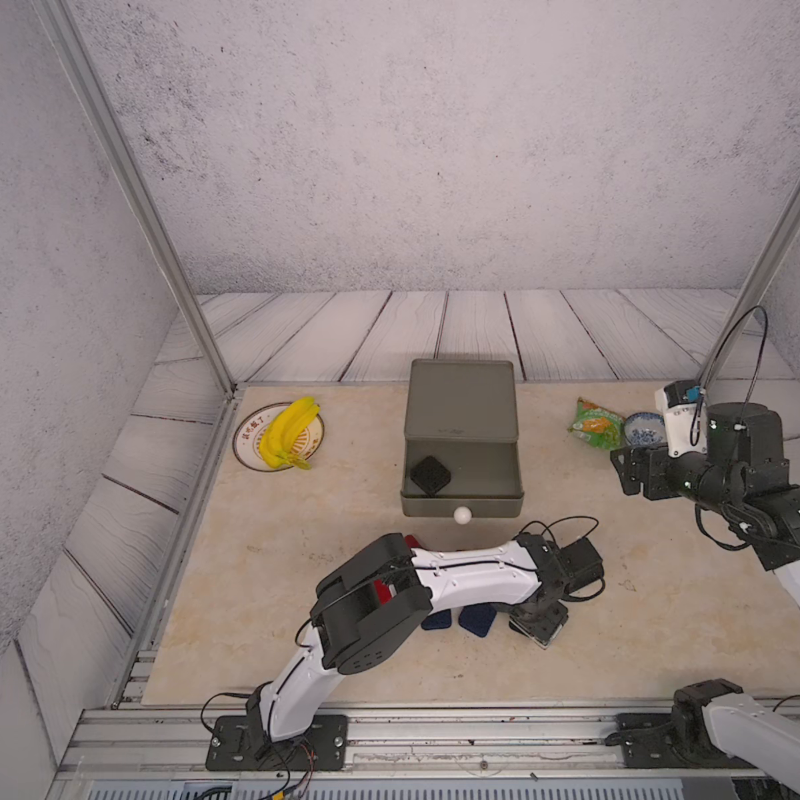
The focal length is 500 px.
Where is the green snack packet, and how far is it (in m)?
(603, 427), 1.089 m
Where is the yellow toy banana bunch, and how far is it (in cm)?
(278, 445), 105.1 cm
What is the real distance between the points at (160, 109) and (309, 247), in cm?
31.4
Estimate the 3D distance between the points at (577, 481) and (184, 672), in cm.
79.8
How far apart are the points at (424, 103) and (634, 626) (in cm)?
94.2
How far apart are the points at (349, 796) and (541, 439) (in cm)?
74.0
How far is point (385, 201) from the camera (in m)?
0.940
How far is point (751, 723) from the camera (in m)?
0.574
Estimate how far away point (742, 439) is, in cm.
50.6
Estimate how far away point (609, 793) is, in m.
0.710
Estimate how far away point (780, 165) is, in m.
0.886
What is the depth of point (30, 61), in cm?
68.3
